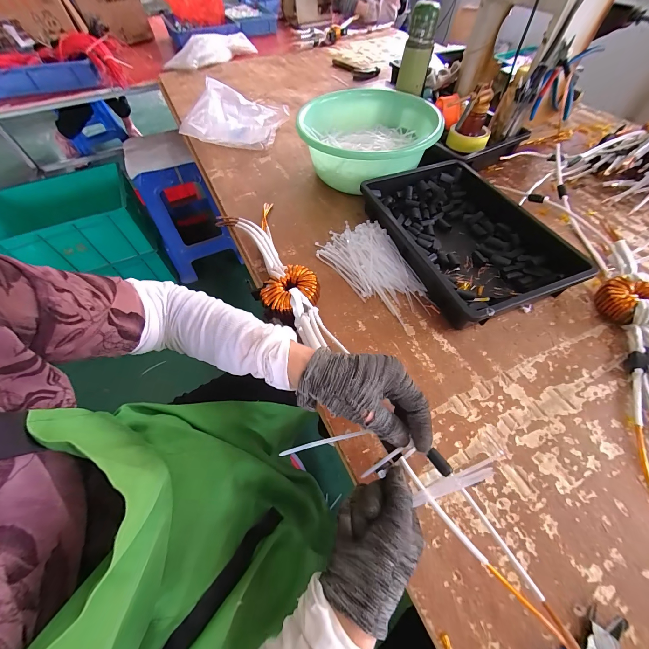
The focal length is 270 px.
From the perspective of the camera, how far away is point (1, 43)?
3.559 ft

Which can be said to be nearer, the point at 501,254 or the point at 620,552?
the point at 620,552

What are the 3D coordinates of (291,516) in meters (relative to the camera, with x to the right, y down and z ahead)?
(-0.063, 0.363, 0.517)

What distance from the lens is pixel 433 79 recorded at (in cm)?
78.6

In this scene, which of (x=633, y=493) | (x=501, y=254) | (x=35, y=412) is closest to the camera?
(x=35, y=412)

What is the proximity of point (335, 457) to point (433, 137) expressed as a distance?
100.4 centimetres

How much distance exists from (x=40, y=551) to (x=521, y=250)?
700 mm

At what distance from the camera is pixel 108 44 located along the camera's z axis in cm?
102.3

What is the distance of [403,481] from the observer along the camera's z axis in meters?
0.27

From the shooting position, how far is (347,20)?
1.39m

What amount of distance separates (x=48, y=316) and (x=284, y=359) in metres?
0.18

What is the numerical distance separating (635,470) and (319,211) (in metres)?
0.64

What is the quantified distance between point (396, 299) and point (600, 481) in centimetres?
33.9

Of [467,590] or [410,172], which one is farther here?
[410,172]

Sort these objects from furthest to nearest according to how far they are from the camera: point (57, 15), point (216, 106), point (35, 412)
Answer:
point (57, 15) > point (216, 106) > point (35, 412)

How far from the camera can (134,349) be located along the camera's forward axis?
29.9 centimetres

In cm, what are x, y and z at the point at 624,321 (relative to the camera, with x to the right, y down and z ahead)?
(46.3, -0.4, 42.2)

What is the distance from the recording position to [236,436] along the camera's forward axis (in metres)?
0.45

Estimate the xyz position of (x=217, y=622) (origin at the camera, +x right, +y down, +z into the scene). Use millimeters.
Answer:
(-127, 352, 324)

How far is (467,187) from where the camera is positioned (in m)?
0.59

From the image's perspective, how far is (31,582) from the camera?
0.592 ft

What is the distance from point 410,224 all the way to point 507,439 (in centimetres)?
41.7

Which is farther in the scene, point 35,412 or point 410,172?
point 410,172
